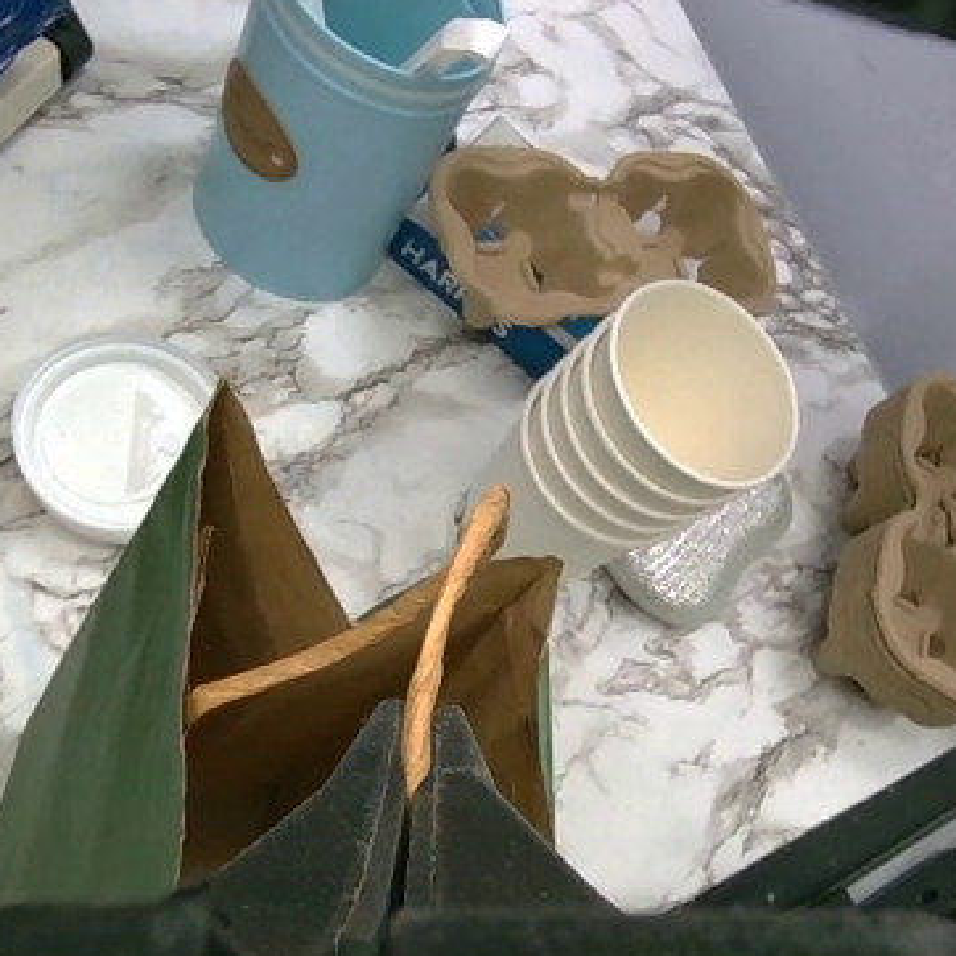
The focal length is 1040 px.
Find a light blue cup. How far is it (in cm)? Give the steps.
Location: (305, 233)
Edge pixels: (228, 82), (444, 145)
Size in pixels = √((444 - 228)² + (145 - 82)²) = 225 px
True size ≈ 9.9 cm
Distance = focal length × true size / size in pixels = 1040 × 9.9 / 225 = 45.8 cm
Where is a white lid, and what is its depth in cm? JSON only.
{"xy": [109, 410], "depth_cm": 45.4}
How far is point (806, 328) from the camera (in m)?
0.717
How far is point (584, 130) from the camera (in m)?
0.687
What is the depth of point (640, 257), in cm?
55.9
